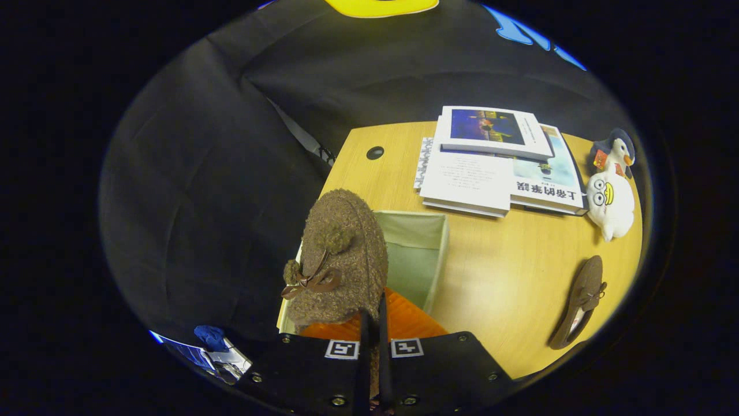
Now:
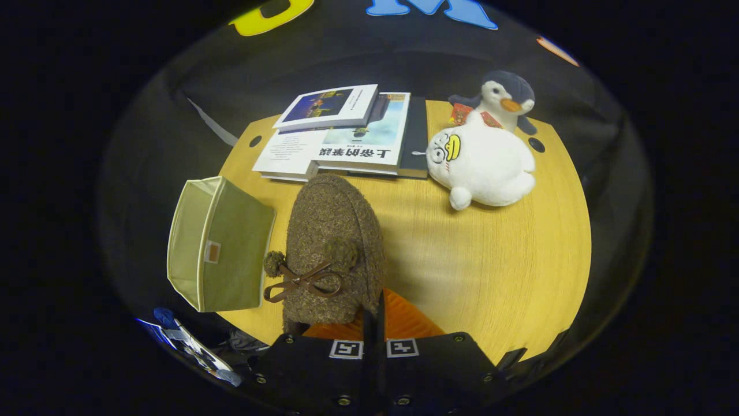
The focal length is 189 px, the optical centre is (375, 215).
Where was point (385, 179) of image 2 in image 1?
[557, 215]
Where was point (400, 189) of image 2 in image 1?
[567, 225]
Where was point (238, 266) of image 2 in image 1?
hidden
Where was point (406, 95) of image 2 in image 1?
[555, 129]
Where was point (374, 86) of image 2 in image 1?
[532, 116]
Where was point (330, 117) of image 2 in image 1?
[516, 146]
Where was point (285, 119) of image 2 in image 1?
[452, 135]
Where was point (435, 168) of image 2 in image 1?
[595, 209]
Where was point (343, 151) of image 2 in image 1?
[540, 189]
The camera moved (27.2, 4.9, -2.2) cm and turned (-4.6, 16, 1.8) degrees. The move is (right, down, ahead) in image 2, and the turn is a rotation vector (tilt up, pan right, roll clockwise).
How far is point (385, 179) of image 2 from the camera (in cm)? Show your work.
Same point in image 1: (557, 215)
Lens distortion: too large to triangulate
Depth by eye ≈ 37.0 cm
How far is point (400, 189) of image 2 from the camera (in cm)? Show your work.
Same point in image 1: (567, 225)
Lens distortion: too large to triangulate
Depth by eye ≈ 35.7 cm
